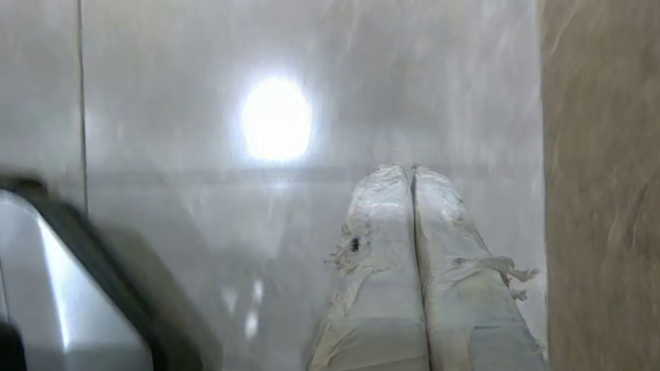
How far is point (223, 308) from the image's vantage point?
1.997ft

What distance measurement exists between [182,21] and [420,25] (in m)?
0.288

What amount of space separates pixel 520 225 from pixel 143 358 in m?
0.462

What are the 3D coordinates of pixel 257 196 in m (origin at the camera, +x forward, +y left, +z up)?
(0.616, 0.086, -0.014)

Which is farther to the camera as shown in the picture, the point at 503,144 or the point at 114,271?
the point at 503,144

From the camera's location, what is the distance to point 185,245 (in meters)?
0.610

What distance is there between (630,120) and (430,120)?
0.763 ft

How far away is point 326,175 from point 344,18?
19.5 centimetres

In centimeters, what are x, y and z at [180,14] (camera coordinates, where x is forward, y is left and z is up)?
(62.1, 17.5, 20.2)

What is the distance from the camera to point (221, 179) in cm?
61.5

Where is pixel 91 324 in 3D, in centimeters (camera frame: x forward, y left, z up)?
(37.6, 17.3, -10.2)

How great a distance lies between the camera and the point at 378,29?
2.077 feet

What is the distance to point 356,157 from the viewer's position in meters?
0.623

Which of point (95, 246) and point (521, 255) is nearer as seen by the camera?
point (95, 246)

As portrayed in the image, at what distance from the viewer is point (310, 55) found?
0.627 m

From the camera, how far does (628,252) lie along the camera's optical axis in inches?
18.50

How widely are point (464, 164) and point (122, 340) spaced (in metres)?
0.432

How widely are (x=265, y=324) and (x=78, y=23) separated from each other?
414 mm

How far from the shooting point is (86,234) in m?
0.411

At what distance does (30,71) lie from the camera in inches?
24.02
